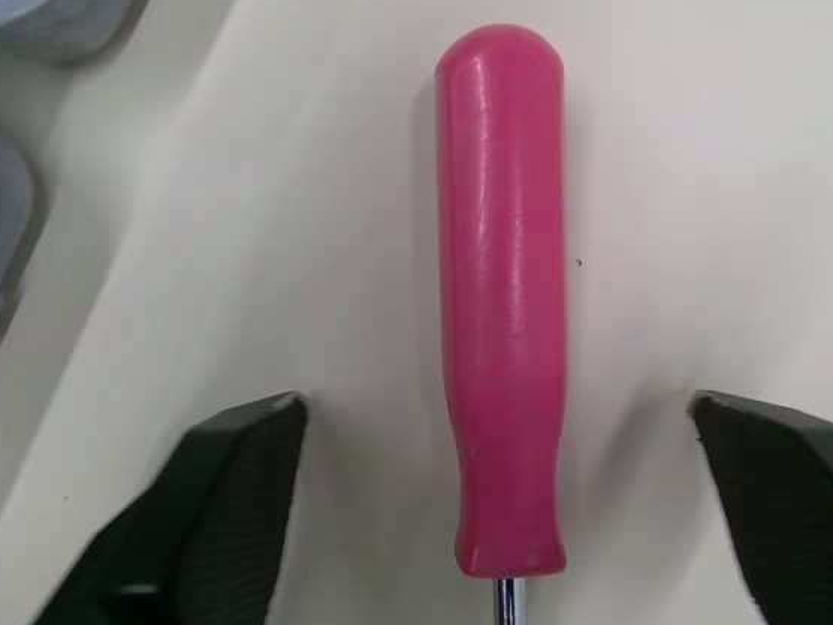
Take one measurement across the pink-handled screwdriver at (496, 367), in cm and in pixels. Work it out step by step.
Real size ≈ 1.9 cm
Edges: (445, 369), (567, 366)
Size in pixels = sqrt((567 - 445)^2 + (369 - 366)^2) = 122 px
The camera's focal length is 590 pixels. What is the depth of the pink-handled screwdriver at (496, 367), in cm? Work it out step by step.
Depth = focal length * real size / size in pixels = 590 * 1.9 / 122 = 9.2 cm
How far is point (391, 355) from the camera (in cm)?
10.2
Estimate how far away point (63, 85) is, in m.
0.100
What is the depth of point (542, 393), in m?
0.090
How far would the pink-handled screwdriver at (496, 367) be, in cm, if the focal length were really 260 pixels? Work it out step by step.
Depth = focal length * real size / size in pixels = 260 * 1.9 / 122 = 4.0 cm
